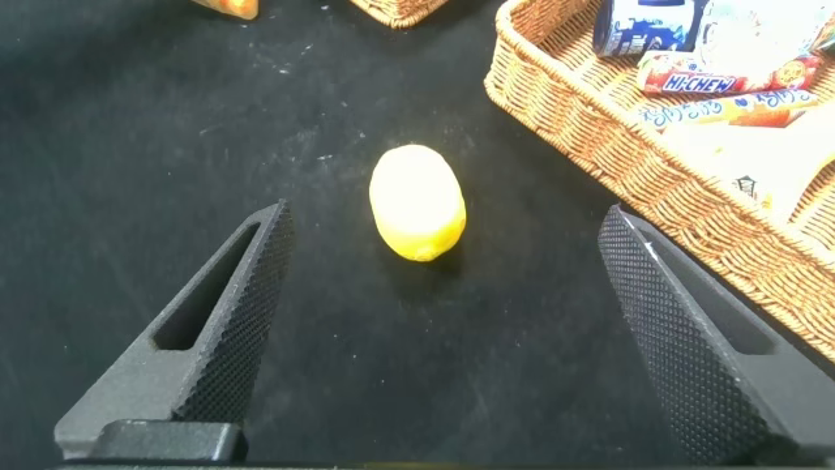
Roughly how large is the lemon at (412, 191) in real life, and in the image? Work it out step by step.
True size ≈ 7.9 cm
Edge pixels: (398, 147), (435, 257)
Size in pixels = √((435 − 398)² + (257 − 147)²) = 116 px
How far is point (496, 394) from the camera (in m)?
0.268
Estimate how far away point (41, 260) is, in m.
0.308
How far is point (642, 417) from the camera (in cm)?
26.1
